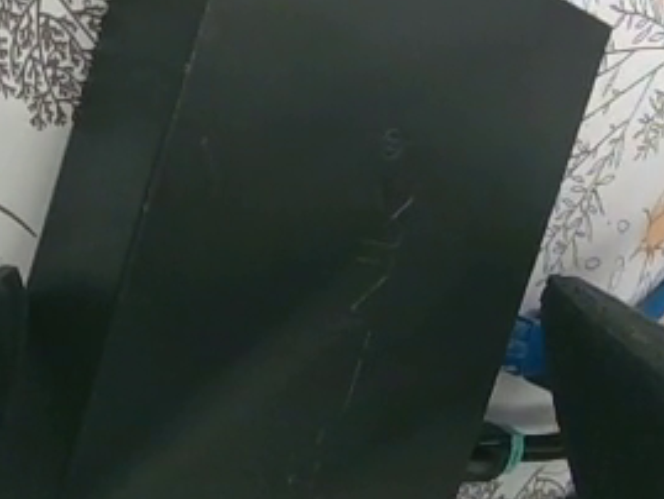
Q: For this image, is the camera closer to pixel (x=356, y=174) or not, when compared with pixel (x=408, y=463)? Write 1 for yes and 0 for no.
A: 1
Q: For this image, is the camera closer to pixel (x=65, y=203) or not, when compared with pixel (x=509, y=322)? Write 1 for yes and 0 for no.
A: 1
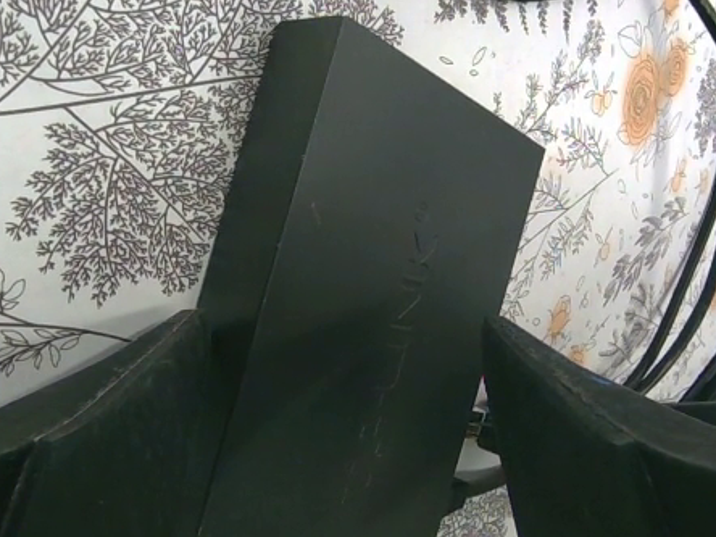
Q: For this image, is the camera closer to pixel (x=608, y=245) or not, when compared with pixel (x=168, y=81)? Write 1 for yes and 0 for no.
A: 0
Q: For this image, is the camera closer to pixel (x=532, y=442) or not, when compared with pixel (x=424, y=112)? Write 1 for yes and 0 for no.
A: 1
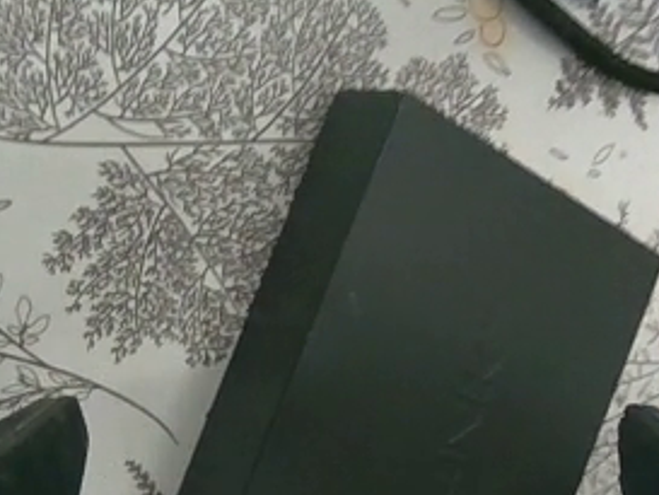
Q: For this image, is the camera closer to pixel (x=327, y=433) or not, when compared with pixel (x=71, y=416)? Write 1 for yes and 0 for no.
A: 0
